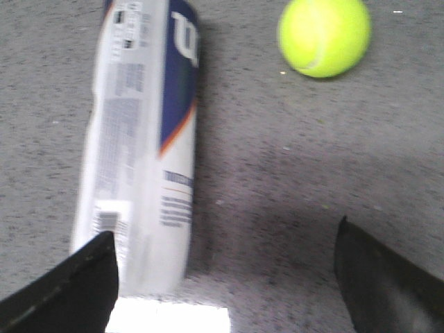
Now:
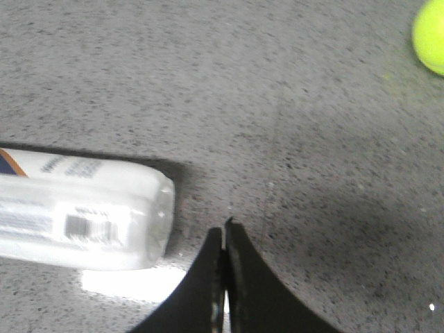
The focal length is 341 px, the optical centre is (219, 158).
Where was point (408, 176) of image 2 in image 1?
[290, 168]
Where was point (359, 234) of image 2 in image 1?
[248, 224]
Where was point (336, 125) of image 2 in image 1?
[225, 127]
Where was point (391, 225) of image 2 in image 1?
[276, 213]
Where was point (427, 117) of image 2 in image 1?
[304, 115]
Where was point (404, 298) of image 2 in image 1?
[290, 280]
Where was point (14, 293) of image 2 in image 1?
out of view
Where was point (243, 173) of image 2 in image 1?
hidden
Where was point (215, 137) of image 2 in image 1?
hidden
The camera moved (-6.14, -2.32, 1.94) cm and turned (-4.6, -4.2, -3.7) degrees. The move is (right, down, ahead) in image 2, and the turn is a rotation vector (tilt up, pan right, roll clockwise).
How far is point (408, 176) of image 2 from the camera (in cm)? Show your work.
Same point in image 1: (290, 168)
Lens distortion: small
With the camera's turn undone = (290, 168) rotated by (4.6, 4.2, 3.7) degrees = (317, 146)
Disparity in x = 317 - 408 = -91 px
Pixels from centre = 317 - 219 = 98 px
Depth = (focal length * move right - pixels from centre * move ahead) / disparity = (341 * (-6.14) - 98 * 1.94) / (-91) = (-2093.74 - 190.12) / (-91) = -2283.86 / (-91) = 25.1 cm
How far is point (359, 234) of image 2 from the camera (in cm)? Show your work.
Same point in image 1: (248, 224)
Lens distortion: small
With the camera's turn undone = (248, 224) rotated by (4.6, 4.2, 3.7) degrees = (269, 199)
Disparity in x = 269 - 359 = -90 px
Pixels from centre = 269 - 219 = 50 px
Depth = (focal length * move right - pixels from centre * move ahead) / disparity = (341 * (-6.14) - 50 * 1.94) / (-90) = (-2093.74 - 97) / (-90) = -2190.74 / (-90) = 24.3 cm
